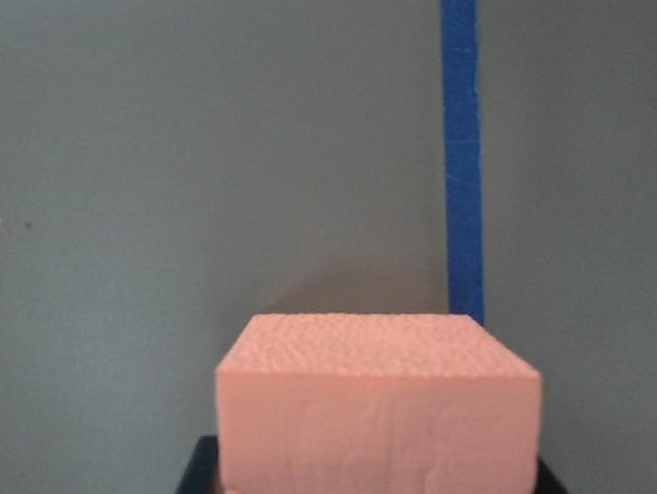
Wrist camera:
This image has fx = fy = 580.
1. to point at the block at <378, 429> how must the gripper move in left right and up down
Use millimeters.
right: 0 and up: 30
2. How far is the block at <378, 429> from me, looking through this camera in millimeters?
107
